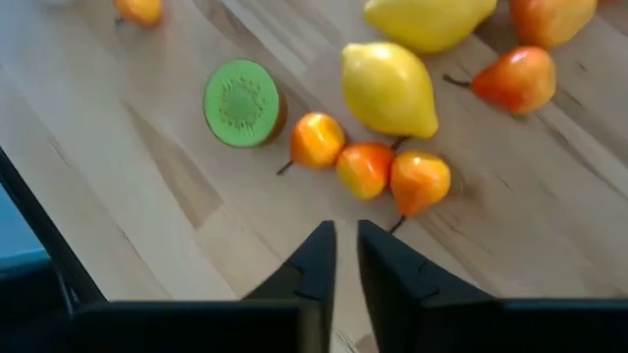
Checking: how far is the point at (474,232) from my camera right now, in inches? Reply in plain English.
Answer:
The range from the camera to the point at (474,232) is 7.0 inches.
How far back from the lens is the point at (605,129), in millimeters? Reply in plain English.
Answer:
The depth of the point at (605,129) is 160 millimeters.
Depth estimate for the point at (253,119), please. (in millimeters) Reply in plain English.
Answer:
In this image, the depth of the point at (253,119) is roughly 178 millimeters.
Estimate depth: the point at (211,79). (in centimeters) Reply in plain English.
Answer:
The camera is separated from the point at (211,79) by 18.4 centimeters.
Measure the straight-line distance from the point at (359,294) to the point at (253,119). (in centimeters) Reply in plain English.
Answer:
The real-world distance between the point at (359,294) and the point at (253,119) is approximately 12.3 centimeters.
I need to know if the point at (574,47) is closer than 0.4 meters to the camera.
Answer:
yes
